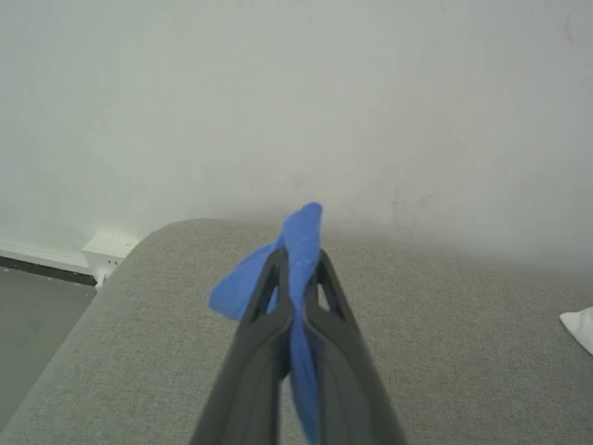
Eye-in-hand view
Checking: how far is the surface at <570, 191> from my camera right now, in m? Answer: The depth is 0.450 meters.
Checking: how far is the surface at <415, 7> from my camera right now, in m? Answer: The depth is 0.362 meters.
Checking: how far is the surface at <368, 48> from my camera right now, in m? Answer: The depth is 0.398 meters.
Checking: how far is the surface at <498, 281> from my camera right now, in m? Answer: The depth is 0.439 meters.
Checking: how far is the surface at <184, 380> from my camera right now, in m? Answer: The depth is 0.340 meters.
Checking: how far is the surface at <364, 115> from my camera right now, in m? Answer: The depth is 0.449 meters.
